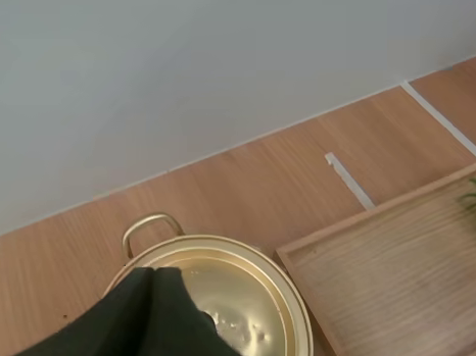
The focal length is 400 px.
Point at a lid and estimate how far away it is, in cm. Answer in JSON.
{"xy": [247, 301], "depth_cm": 32.2}
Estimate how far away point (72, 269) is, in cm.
41.8
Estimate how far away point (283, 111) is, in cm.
48.1
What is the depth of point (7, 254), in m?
0.43
